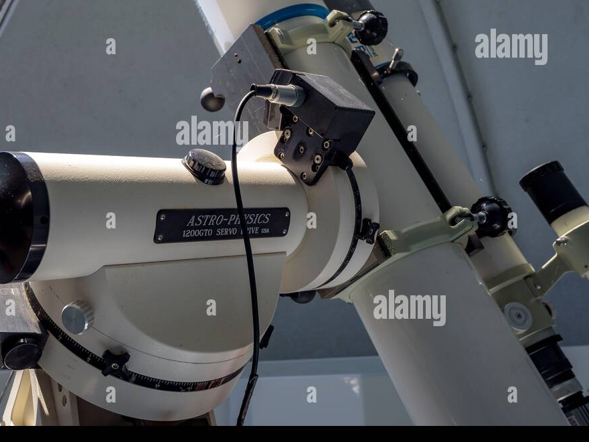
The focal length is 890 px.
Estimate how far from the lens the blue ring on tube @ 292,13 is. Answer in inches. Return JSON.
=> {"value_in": 43.2}
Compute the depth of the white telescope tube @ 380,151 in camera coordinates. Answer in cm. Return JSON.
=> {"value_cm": 105.1}
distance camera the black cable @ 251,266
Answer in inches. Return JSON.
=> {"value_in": 31.0}
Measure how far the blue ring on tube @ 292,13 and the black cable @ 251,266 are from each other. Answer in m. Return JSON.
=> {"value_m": 0.420}
